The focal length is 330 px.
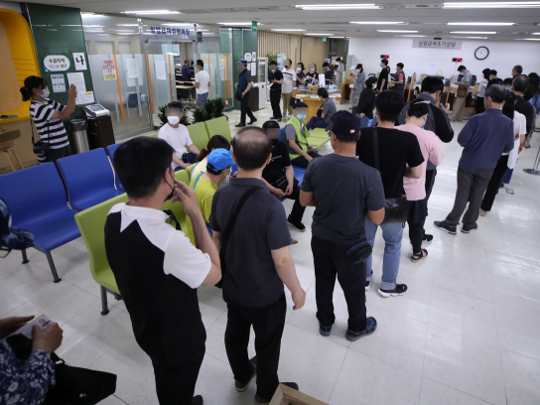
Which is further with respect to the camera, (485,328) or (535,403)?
(485,328)

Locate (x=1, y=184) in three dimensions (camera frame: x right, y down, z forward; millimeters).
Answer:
(-2433, -166, 2855)

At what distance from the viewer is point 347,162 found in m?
2.01

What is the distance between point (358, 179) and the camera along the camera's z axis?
2010mm

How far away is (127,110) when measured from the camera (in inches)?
319

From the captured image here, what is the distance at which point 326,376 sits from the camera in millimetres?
2296

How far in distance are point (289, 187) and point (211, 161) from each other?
4.84 feet

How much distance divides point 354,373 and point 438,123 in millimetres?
2564

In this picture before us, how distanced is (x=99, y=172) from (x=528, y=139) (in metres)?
6.93

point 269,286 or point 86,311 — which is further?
point 86,311

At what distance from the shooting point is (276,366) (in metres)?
1.93

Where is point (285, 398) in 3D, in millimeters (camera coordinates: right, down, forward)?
(72, 962, 1625)

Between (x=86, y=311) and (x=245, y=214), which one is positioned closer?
(x=245, y=214)

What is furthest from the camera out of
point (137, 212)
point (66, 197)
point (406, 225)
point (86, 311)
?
point (406, 225)

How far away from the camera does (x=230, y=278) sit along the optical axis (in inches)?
68.3

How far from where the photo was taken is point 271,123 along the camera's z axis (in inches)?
137

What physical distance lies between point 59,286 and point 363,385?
279 cm

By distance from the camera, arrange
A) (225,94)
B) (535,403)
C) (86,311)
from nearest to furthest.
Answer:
1. (535,403)
2. (86,311)
3. (225,94)

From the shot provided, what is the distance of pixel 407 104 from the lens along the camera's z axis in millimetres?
3593

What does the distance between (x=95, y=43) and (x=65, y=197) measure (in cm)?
516

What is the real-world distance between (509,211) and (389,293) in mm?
2989

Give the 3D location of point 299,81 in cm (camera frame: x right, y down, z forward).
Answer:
(102, -430, 1183)

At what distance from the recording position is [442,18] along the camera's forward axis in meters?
6.99
